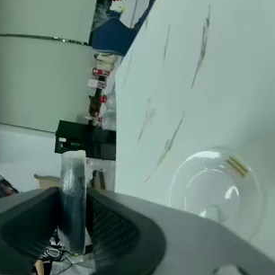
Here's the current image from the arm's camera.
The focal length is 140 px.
**What's the range from the camera to the point at (188, 208)?**
0.24 meters

**Is the point at (174, 153) further away from the camera than the point at (87, 144)?**
no

**The point at (62, 75) and the point at (188, 208): distance?**
2.46 meters

**Quick one: depth of the point at (89, 166)?**
2.49 meters

**Tell me how far it is between the point at (61, 69) and the point at (87, 144).**
1.38 meters

